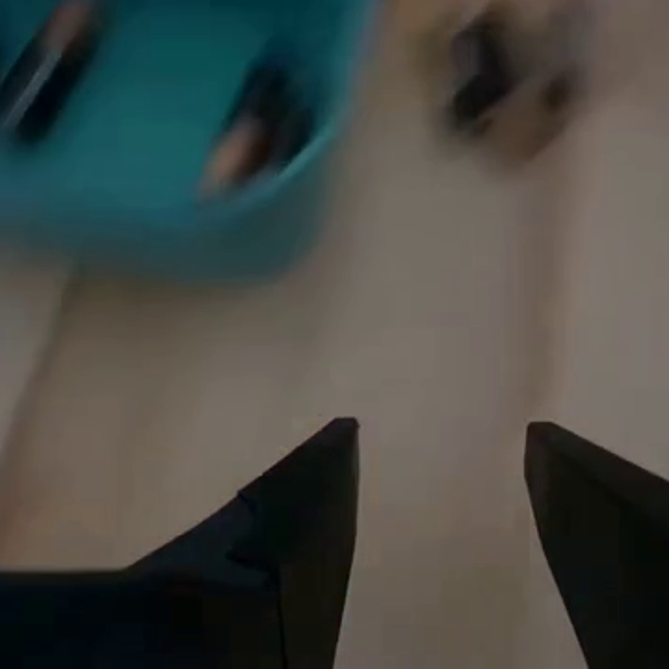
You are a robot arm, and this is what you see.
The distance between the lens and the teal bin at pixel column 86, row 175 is 17.8 cm.
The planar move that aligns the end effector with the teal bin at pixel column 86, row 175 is 9.9 cm to the left and 4.1 cm up.
